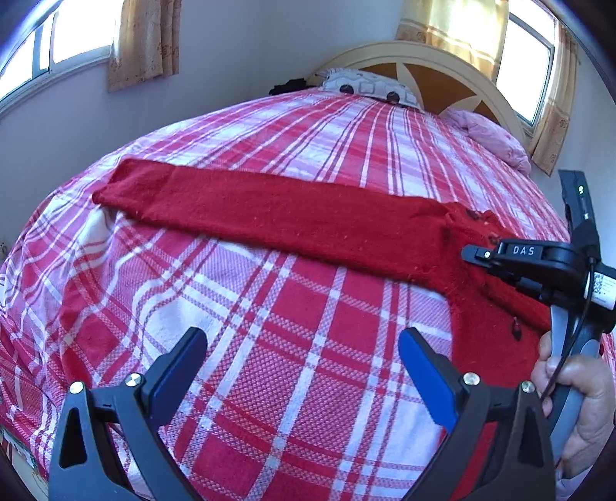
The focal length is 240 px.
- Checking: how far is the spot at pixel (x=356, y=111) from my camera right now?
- Around 26.1in.
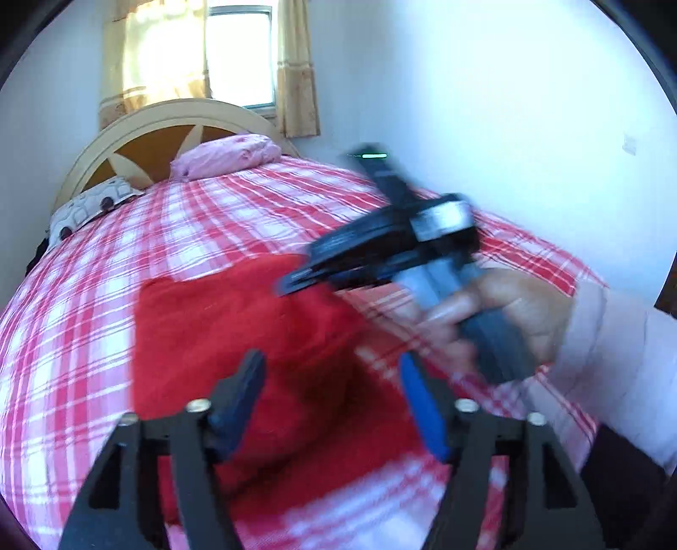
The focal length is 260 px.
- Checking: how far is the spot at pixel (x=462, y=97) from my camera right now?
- Around 40.3in.
